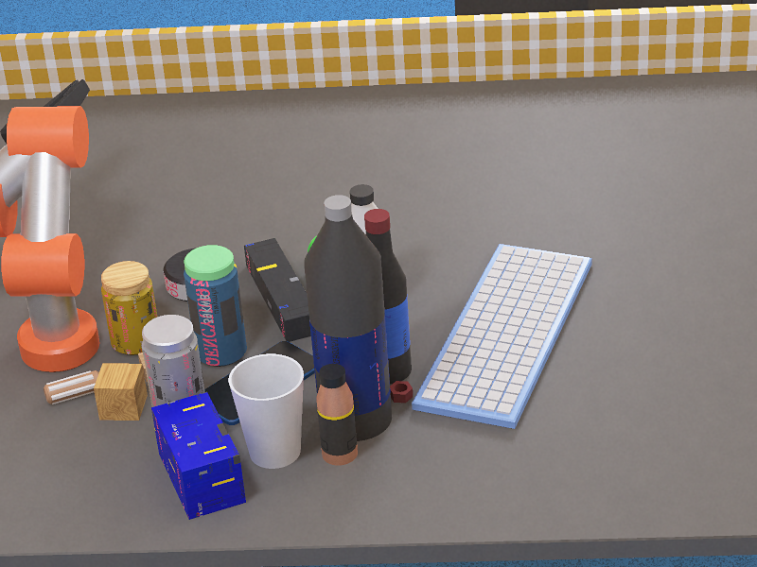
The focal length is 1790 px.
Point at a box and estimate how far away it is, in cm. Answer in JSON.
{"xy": [199, 455], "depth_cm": 202.2}
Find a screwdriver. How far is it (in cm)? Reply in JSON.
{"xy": [70, 387], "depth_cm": 222.4}
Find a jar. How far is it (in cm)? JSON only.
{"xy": [215, 304], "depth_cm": 221.4}
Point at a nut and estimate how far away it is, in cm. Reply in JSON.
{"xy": [401, 391], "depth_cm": 221.2}
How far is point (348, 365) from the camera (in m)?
2.074
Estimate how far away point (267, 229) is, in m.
2.531
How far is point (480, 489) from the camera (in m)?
2.057
